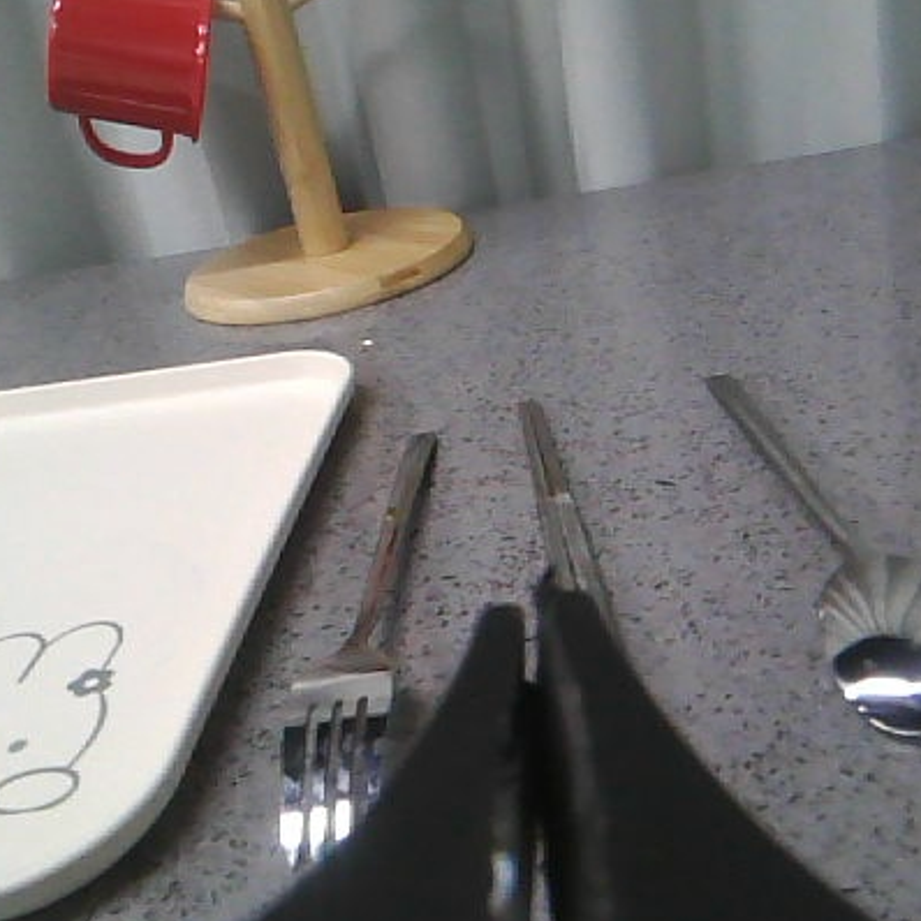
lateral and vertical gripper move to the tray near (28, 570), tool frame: left 15.4 cm / down 11.0 cm
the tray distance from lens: 35.2 cm
